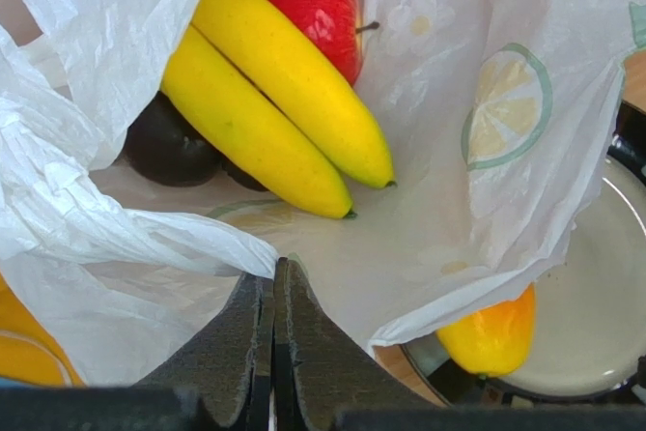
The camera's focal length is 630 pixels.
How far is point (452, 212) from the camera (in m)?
0.29
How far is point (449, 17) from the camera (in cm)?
35.4
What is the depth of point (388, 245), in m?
0.30
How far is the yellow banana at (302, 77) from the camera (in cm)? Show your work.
Actual span ≈ 3.4 cm
Endpoints: (276, 105), (324, 56)
Span in the image = √((324 - 276)² + (105 - 56)²) = 69 px
Depth = focal length · actual span / span in the image = 630 · 3.4 / 69 = 31.0 cm
